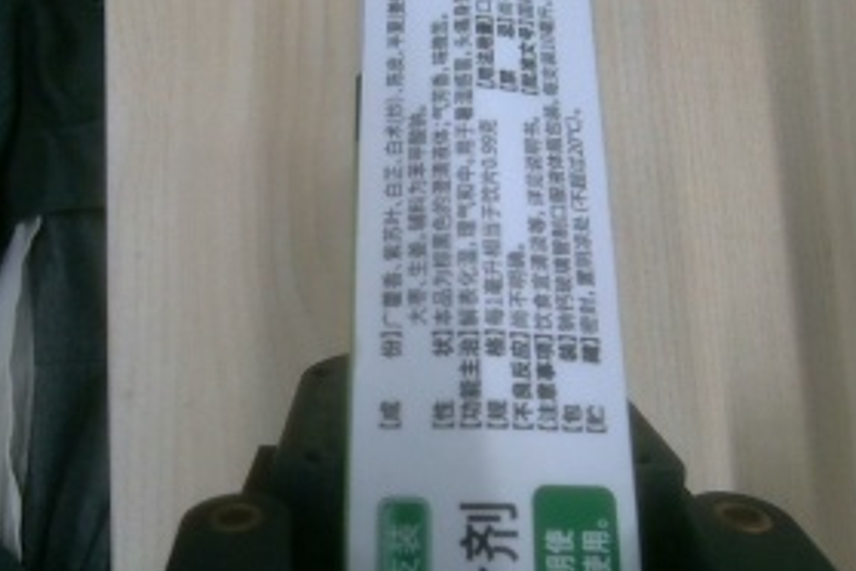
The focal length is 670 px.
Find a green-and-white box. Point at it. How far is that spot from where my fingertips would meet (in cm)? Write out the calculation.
Where the fingertips would meet: pixel (438, 401), depth ≈ 11.2 cm
Green-and-white box: pixel (495, 363), depth ≈ 7.6 cm
Forward = object depth − fingertip depth = 7.6 − 11.2 = -3.6 cm
Right of the fingertips ≈ 0.4 cm
Down from the fingertips ≈ -0.6 cm
Distance = √(forward² + right² + down²) = √((-3.6)² + 0.4² + (-0.6)²) = 3.7 cm
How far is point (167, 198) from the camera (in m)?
0.18
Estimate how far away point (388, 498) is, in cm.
7.1
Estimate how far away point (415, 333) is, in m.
0.08
